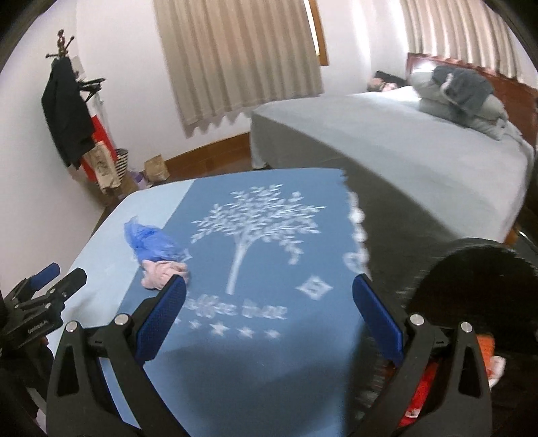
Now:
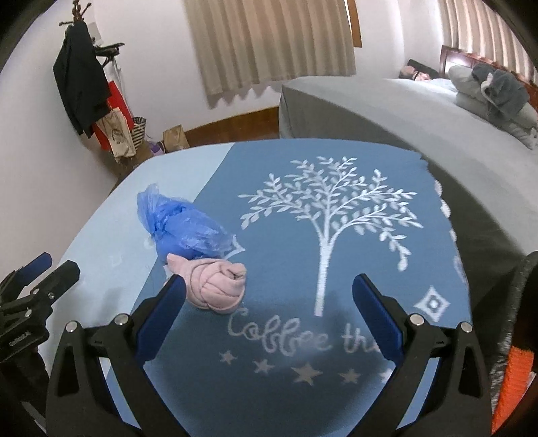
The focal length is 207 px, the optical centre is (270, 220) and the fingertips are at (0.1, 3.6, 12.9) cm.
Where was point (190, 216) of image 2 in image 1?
[157, 237]
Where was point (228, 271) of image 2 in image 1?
[176, 266]
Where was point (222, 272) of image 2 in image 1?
[172, 267]
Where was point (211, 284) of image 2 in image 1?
[166, 275]
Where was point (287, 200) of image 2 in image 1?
[223, 223]
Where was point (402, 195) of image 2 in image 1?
[310, 210]
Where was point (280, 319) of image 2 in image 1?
[207, 296]
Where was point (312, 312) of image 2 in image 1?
[226, 291]
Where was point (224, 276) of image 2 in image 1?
[173, 270]
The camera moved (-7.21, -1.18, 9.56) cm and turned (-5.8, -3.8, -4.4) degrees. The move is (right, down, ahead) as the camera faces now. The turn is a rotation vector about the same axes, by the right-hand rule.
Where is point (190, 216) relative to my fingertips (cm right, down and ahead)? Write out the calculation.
Match in image 1: (157, 237)
Lens distortion: too large to triangulate
Depth: about 18.3 cm
Right of the camera: about -7.5 cm
Down from the camera: about -0.3 cm
From the fingertips = (right, down, depth) - fingertips = (-7.5, -0.3, 18.3) - (0.1, 3.6, 12.9) = (-7.6, -3.9, 5.4) cm
Between the fingers? no
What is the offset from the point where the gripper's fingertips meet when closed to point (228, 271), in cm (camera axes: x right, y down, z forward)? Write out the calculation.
Match in image 1: (176, 266)
Lens distortion: too large to triangulate
Depth: about 14.3 cm
Right of the camera = (x - centre x) * depth / focal length = (228 - 270) * 14.3 / 207 = -2.9 cm
Down from the camera = (y - centre y) * depth / focal length = (271 - 220) * 14.3 / 207 = 3.5 cm
From the fingertips = (right, down, depth) - fingertips = (-2.9, 3.5, 14.3) - (0.1, 3.6, 12.9) = (-3.0, -0.1, 1.4) cm
Between the fingers? maybe
